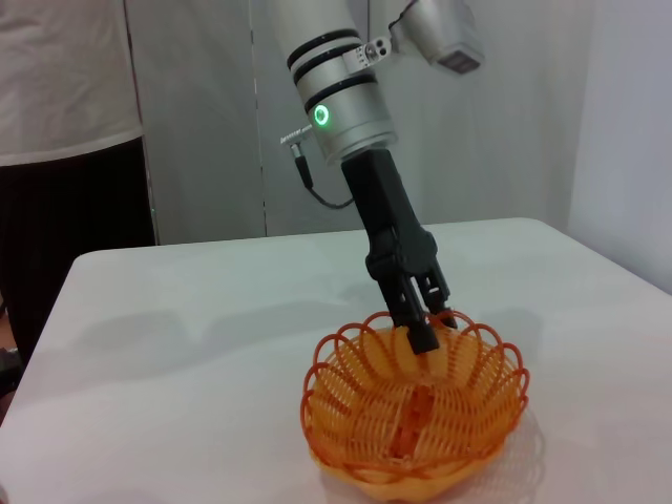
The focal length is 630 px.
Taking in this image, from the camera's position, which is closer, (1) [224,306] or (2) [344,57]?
(2) [344,57]

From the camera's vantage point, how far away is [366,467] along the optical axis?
1.176ft

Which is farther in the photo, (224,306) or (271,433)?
(224,306)

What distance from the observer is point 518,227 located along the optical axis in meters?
0.846

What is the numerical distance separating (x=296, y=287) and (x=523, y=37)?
759mm

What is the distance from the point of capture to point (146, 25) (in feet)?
6.061

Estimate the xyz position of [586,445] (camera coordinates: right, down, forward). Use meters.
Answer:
(0.164, 0.129, 0.432)

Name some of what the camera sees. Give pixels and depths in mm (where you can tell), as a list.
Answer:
- basket [415,419]: 449 mm
- white shirt [63,95]

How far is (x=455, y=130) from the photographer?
1465mm

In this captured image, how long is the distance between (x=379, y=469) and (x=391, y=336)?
16.8 cm

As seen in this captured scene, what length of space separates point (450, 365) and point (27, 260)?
89.0 centimetres

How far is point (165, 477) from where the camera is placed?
395 millimetres

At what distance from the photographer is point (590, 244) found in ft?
2.698

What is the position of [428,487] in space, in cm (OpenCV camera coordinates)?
(4.9, 13.3, 36.3)

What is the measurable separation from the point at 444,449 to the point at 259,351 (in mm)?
186

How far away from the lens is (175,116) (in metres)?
1.955

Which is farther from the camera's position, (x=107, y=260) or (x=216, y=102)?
(x=216, y=102)

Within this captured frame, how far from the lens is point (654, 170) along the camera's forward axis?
2.293 feet
